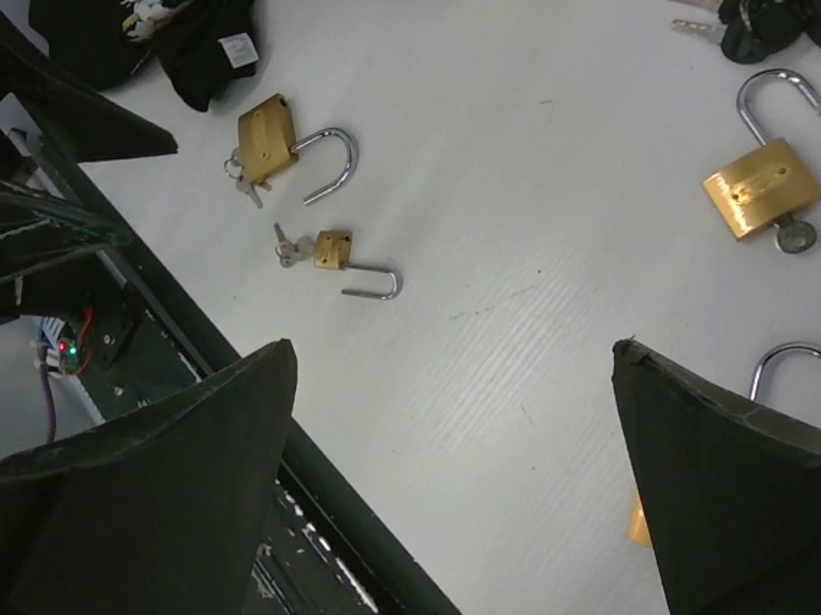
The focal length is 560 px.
Along the approach axis, how far is the tall brass padlock at [765, 186] ahead of the jaws?
0.15 m
Tell me which way, left or right, the TCP should go for the tall brass padlock at [765, 186].
Right
